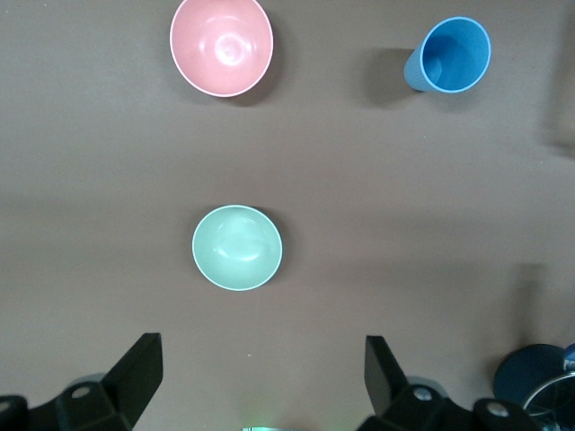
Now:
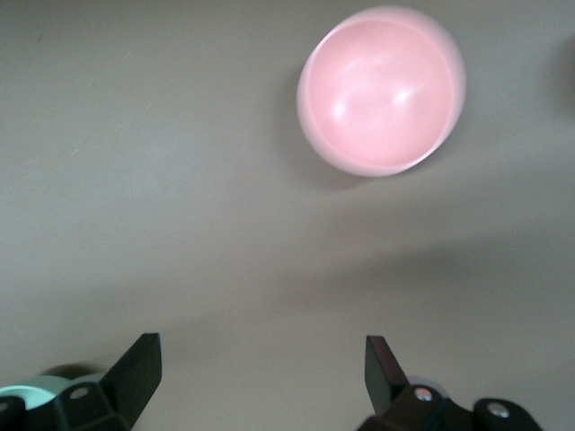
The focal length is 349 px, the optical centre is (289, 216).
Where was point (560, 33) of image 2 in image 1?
[362, 45]
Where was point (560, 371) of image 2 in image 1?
[304, 263]
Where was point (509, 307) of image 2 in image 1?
[285, 214]
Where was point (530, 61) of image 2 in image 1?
[340, 57]
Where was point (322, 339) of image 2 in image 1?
[161, 200]
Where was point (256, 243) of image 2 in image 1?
[132, 121]
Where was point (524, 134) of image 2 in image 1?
[324, 104]
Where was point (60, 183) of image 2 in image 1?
out of view
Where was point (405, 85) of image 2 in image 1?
[254, 44]
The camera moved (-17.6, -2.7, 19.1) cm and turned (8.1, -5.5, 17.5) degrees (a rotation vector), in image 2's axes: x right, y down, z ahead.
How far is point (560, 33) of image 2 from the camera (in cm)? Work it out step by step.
Match in image 1: (362, 45)
Lens distortion: small
With the camera's turn undone = (362, 45) rotated by (-8.1, 5.5, -17.5) degrees = (346, 82)
Disparity in x = 346 - 560 = -214 px
Pixels from centre = 346 - 289 = 57 px
Depth = (focal length * move right - pixels from centre * move ahead) / disparity = (349 * (-17.6) - 57 * 19.1) / (-214) = (-6142.4 - 1088.7) / (-214) = -7231.1 / (-214) = 33.8 cm
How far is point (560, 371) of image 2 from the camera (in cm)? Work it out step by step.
Match in image 1: (304, 263)
Lens distortion: small
With the camera's turn undone = (304, 263) rotated by (-8.1, 5.5, -17.5) degrees = (360, 302)
Disparity in x = 360 - 560 = -200 px
Pixels from centre = 360 - 289 = 71 px
Depth = (focal length * move right - pixels from centre * move ahead) / disparity = (349 * (-17.6) - 71 * 19.1) / (-200) = (-6142.4 - 1356.1) / (-200) = -7498.5 / (-200) = 37.5 cm
